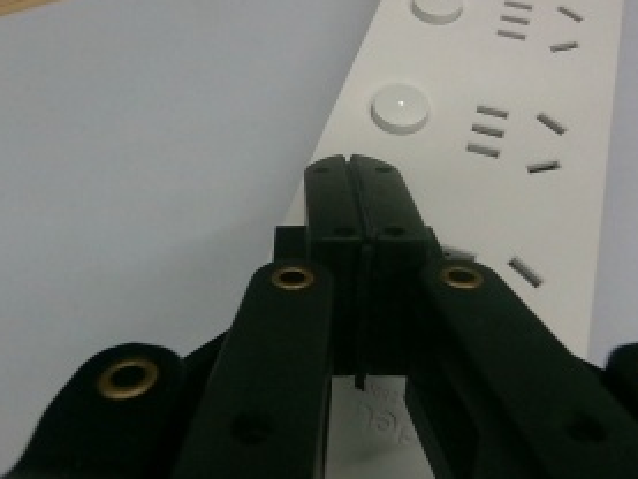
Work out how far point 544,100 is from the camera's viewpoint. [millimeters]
About 129 millimeters from the camera.
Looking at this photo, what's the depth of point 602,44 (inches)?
Depth: 5.4 inches.
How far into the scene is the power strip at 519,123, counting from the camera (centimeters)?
Looks like 12.6 centimeters.
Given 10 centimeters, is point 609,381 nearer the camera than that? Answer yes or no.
Yes.
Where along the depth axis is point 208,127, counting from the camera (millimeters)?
I'd estimate 170 millimeters.
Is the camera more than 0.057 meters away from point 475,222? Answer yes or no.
Yes.
